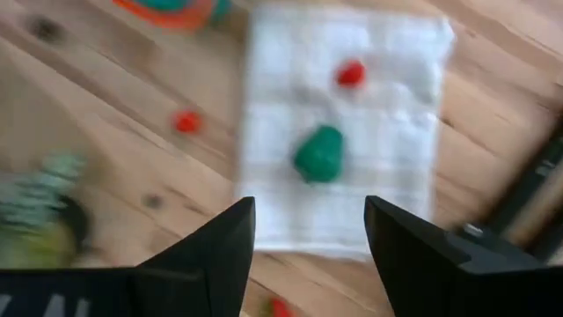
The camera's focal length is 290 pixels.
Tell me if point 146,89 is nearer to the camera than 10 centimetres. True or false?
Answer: False
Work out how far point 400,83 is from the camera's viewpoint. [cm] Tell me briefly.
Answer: 27.5 centimetres or so.
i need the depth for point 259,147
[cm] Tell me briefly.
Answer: Close to 29.4 centimetres.
